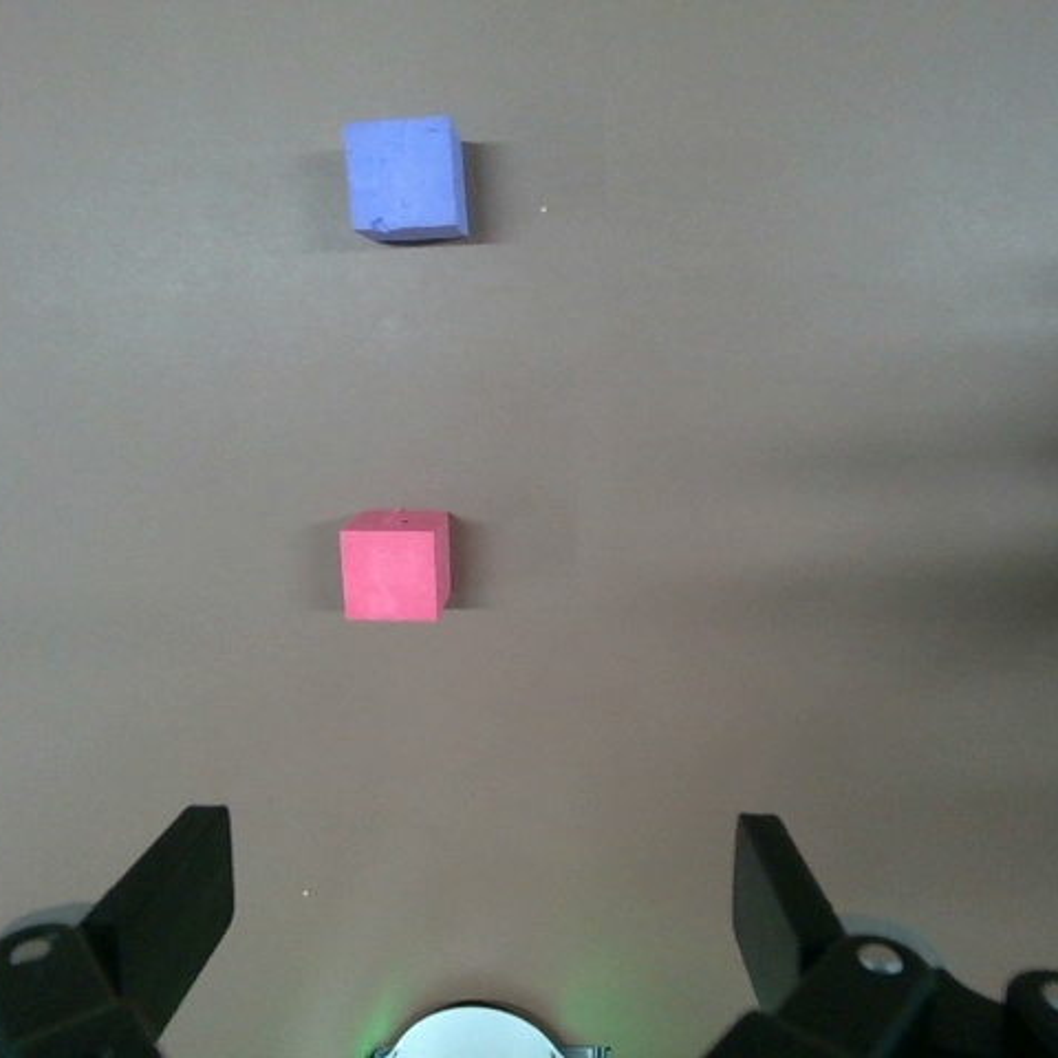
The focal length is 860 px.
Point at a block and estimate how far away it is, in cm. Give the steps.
Location: (402, 159)
Edges: (350, 184), (464, 175)
Span in pixels = √((464 − 350)² + (184 − 175)²) = 114 px
Actual span ≈ 6.5 cm
Depth = focal length × actual span / span in pixels = 860 × 6.5 / 114 = 49.0 cm
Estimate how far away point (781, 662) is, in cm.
60.2
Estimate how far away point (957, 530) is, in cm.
57.5
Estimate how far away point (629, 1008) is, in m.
0.673
